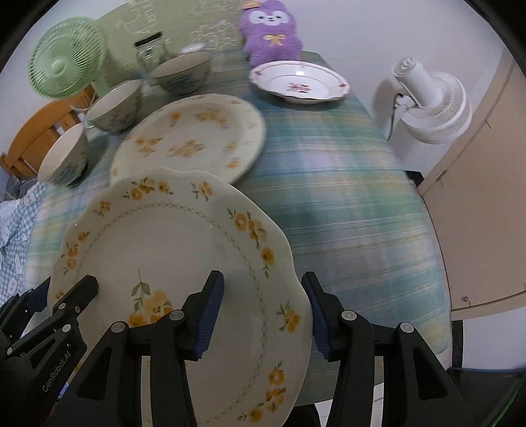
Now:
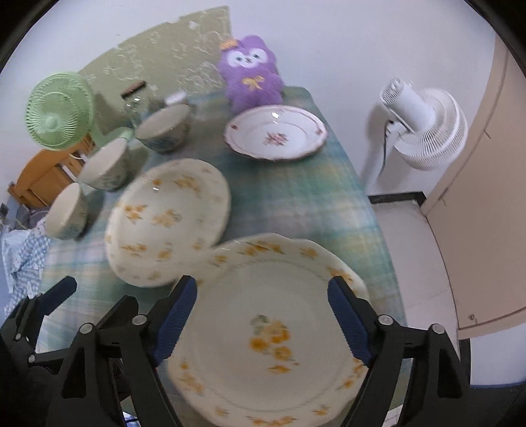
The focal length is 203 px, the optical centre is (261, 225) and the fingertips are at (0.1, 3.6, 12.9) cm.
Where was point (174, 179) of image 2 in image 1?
[195, 113]
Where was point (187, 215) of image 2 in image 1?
[210, 144]
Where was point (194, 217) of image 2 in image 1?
[219, 145]
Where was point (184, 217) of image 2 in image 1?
[207, 146]
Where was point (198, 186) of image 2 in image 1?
[224, 116]
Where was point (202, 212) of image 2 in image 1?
[229, 139]
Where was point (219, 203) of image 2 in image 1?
[252, 129]
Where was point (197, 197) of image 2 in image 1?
[222, 127]
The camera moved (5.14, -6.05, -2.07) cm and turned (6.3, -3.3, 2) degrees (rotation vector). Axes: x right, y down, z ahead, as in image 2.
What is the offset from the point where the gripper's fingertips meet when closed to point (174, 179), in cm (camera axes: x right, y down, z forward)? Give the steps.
Same point in image 1: (195, 113)
Lens distortion: too large to triangulate
Depth by eye ≈ 29.8 cm
Right of the camera ≈ -14.0 cm
Down from the camera ≈ -7.3 cm
From the fingertips = (right, down, depth) - fingertips = (-14.0, -7.3, 29.8) - (0.1, 3.6, 12.9) = (-14.1, -10.9, 16.9) cm
Between the fingers? no
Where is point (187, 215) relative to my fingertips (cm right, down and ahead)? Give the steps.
Same point in image 1: (210, 144)
Lens distortion: too large to triangulate
Depth by eye ≈ 27.4 cm
Right of the camera ≈ -10.5 cm
Down from the camera ≈ -1.4 cm
From the fingertips = (right, down, depth) - fingertips = (-10.5, -1.4, 27.4) - (0.1, 3.6, 12.9) = (-10.6, -5.0, 14.5) cm
Between the fingers? no
